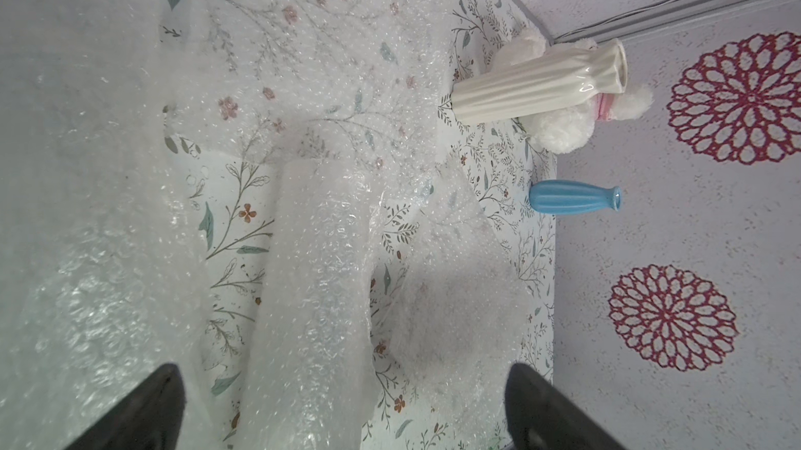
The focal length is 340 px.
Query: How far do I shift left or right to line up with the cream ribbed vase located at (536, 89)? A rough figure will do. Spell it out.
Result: twenty-two centimetres to the right
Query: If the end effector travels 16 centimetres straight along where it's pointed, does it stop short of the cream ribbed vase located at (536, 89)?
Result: yes
